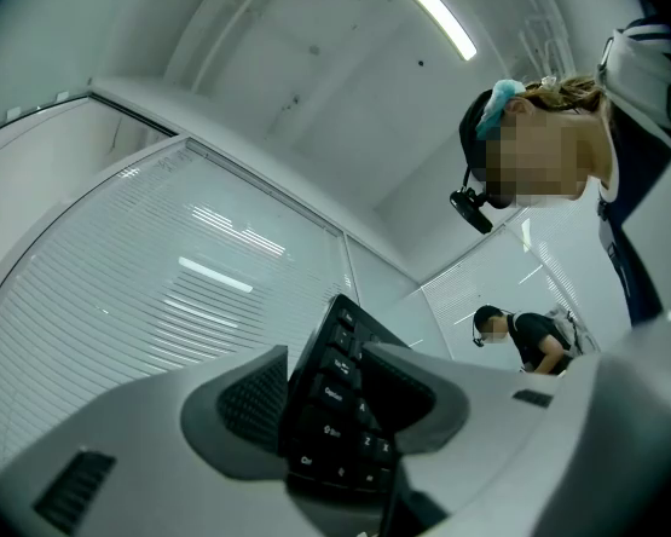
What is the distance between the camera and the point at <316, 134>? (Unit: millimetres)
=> 1849 mm
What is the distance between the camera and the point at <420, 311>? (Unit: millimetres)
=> 1552 mm
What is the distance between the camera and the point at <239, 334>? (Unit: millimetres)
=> 464 mm
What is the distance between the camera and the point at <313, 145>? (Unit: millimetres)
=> 1934 mm
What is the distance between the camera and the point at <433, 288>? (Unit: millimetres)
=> 1883 mm
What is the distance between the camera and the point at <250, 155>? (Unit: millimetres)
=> 1071 mm
